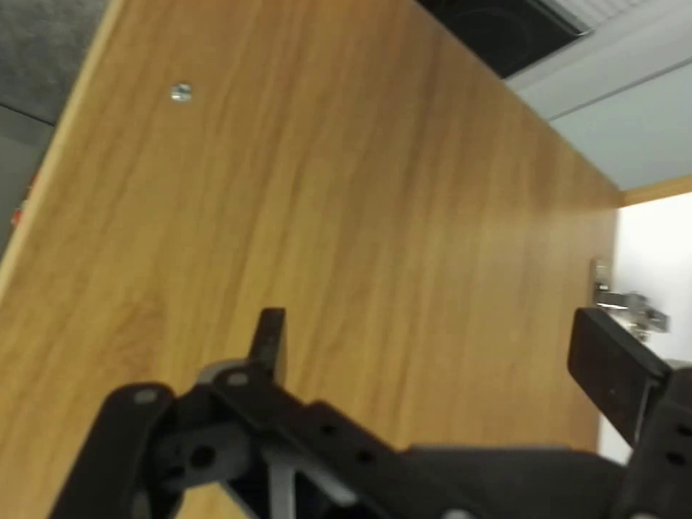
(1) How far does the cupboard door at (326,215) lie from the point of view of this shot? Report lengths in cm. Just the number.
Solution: 27.5
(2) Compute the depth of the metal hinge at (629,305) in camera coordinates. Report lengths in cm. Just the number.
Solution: 45.9
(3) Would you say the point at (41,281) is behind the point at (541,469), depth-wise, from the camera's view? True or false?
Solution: True.
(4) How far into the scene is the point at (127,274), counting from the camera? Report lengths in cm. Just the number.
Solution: 20.7
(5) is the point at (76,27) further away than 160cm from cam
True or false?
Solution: True.
